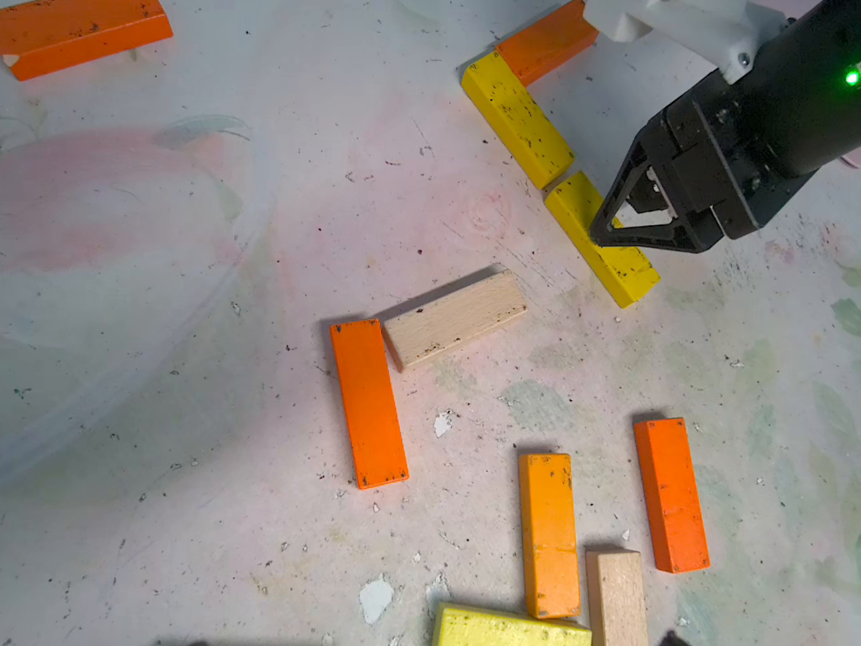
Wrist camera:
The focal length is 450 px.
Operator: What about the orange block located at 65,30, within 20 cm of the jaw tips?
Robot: no
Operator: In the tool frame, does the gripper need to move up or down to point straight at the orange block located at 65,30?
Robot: up
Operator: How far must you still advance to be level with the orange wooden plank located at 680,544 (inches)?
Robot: 5.6 in
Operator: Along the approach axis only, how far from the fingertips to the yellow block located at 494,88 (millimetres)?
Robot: 286 mm
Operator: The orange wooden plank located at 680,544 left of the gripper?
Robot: no
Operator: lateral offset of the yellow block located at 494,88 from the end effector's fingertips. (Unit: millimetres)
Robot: right 39 mm
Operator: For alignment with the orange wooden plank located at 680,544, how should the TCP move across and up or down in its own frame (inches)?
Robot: right 5.9 in; down 4.6 in
